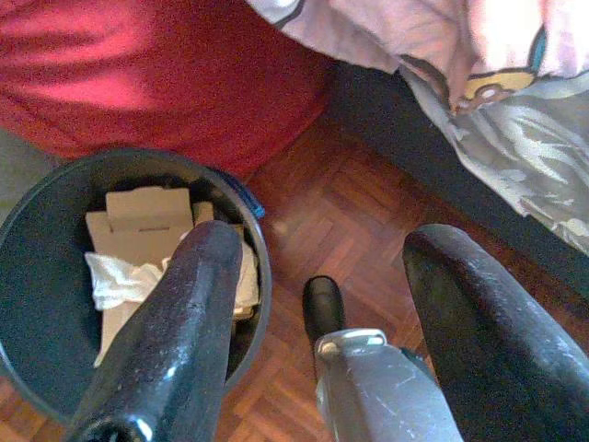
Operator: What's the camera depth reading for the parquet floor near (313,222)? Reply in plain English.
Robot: The parquet floor near (313,222) sits 67.7 cm from the camera.
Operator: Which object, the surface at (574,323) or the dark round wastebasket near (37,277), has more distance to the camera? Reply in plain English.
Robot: Of the surface at (574,323) and the dark round wastebasket near (37,277), the one farther from the camera is the surface at (574,323).
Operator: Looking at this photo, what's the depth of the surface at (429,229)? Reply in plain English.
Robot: The surface at (429,229) is at a depth of 9.4 cm.
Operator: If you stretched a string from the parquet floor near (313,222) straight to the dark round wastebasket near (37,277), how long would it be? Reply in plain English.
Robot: The dark round wastebasket near (37,277) lies at a distance from the parquet floor near (313,222) of about 42.1 cm.
